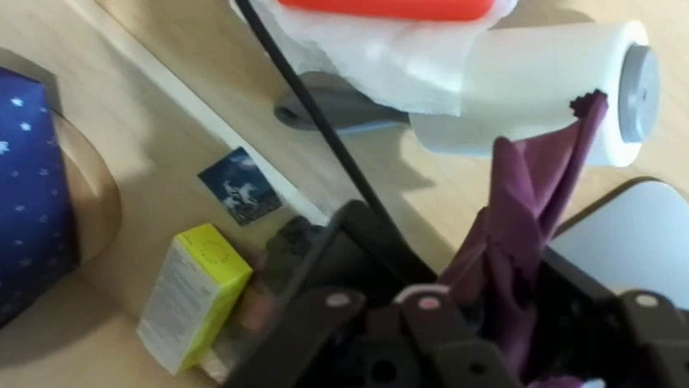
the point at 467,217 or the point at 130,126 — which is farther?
the point at 130,126

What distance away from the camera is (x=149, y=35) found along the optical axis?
0.420 metres

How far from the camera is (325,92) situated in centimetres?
37.6

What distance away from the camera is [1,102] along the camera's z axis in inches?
15.47

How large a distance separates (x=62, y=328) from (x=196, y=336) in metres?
0.127

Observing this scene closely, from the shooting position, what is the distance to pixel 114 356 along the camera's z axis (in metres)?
0.522

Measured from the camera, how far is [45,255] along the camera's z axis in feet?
1.514

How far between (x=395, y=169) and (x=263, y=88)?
0.336 feet

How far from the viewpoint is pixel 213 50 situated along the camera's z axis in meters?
0.410

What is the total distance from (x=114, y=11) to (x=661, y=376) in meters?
0.410

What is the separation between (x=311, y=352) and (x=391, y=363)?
0.018 meters

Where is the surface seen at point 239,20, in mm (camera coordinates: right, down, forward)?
(-65, -108, 393)

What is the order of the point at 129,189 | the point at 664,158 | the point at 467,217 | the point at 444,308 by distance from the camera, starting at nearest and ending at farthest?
the point at 444,308 → the point at 664,158 → the point at 467,217 → the point at 129,189

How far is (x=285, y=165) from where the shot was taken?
1.445 feet

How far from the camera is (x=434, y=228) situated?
1.401 feet

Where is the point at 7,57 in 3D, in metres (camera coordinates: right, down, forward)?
(-0.234, -0.095, 0.455)

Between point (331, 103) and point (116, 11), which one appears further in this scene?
point (116, 11)
